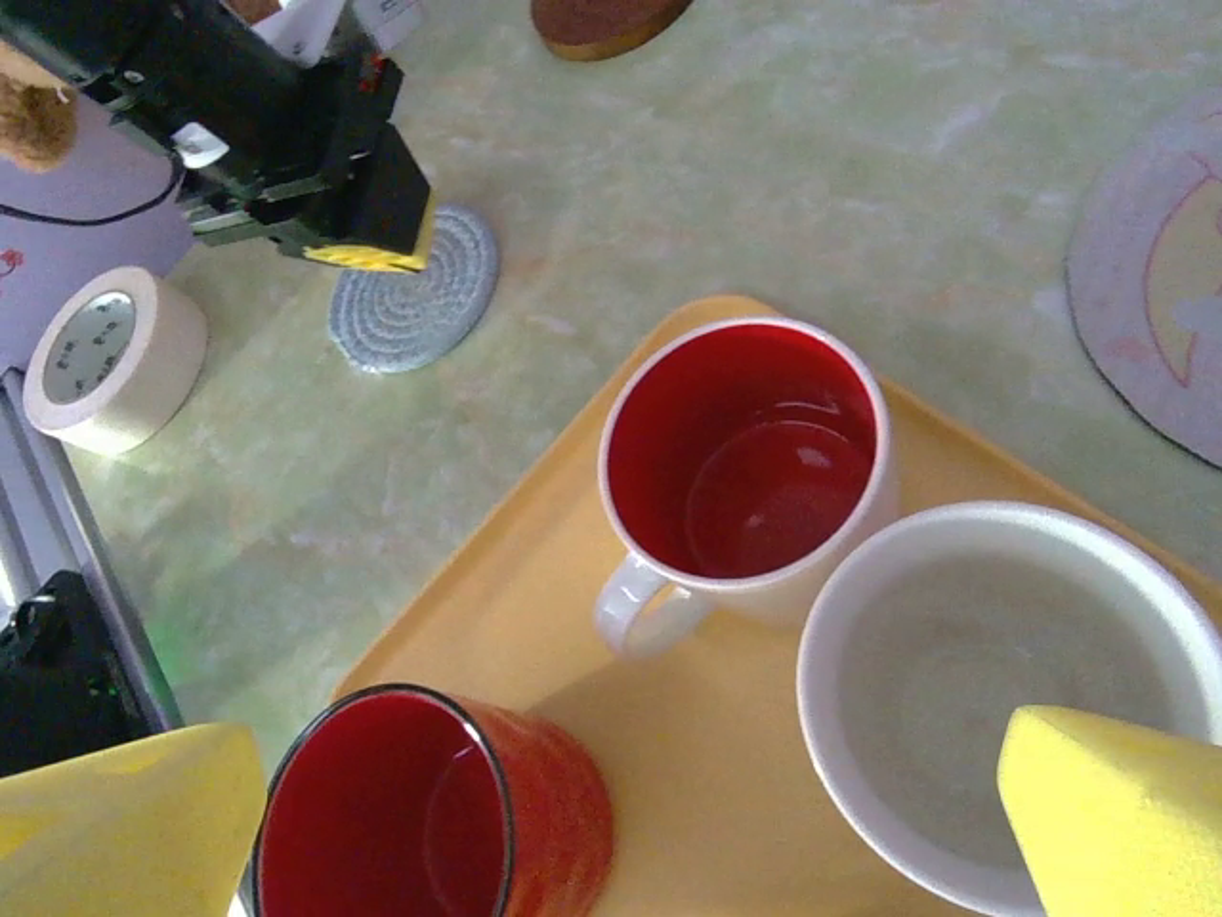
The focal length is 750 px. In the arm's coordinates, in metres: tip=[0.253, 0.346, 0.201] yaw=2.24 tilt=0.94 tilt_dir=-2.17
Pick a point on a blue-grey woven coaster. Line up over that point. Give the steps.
Blue-grey woven coaster: pixel (411, 291)
Where the gripper would land: (840, 784)
Offset right in the picture ≈ -0.191 m
Offset up in the picture ≈ 0.255 m
Picture right, in the arm's axes = (cos(yaw), sin(yaw)) = (cos(2.24), sin(2.24)) = (-0.620, 0.784)
Picture up, in the arm's axes = (-sin(yaw), cos(yaw)) = (-0.784, -0.620)
Move = offset right × picture right + offset up × picture up = -0.191 × (-0.620, 0.784) + 0.255 × (-0.784, -0.620) = (-0.082, -0.308) m
Target = tip + move = (0.253, 0.346) + (-0.082, -0.308) = (0.171, 0.038) m
Distance to move = √((-0.082)² + (-0.308)²) = 0.319 m
Lined up before the move (within 0.02 m)? 0.319 ≥ 0.02, so no
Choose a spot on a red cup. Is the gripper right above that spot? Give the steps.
Red cup: pixel (411, 812)
Where the gripper would land: (840, 784)
Offset right in the picture ≈ -0.155 m
Offset up in the picture ≈ -0.006 m
Picture right, in the arm's axes = (cos(yaw), sin(yaw)) = (cos(2.24), sin(2.24)) = (-0.620, 0.784)
Picture up, in the arm's axes = (-sin(yaw), cos(yaw)) = (-0.784, -0.620)
Move = offset right × picture right + offset up × picture up = -0.155 × (-0.620, 0.784) + (-0.006) × (-0.784, -0.620) = (0.101, -0.118) m
Target = tip + move = (0.253, 0.346) + (0.101, -0.118) = (0.354, 0.228) m
Distance to move = √(0.101² + (-0.118)²) = 0.155 m
Lined up (within 0.02 m)? 0.155 ≥ 0.02, so no
